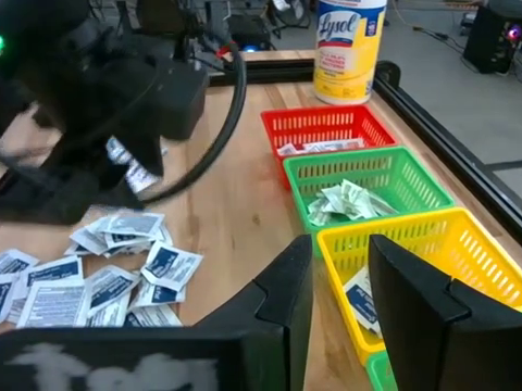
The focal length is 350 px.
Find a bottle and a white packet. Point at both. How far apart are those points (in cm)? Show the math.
Bottle: pixel (351, 17), depth: about 53.1 cm
White packet: pixel (172, 264), depth: about 33.4 cm
Difference in the image plane: about 38.4 cm
Depth difference = 53.1 - 33.4 = 19.7 cm
Straight-line distance = sqrt(difference in the image plane^2 + depth difference^2) = sqrt(38.4^2 + 19.7^2) = 43.2 cm
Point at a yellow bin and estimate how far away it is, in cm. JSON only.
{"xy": [443, 235], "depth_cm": 35.6}
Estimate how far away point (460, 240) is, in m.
0.345
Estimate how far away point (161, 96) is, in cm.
22.0
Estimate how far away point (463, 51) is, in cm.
347.7
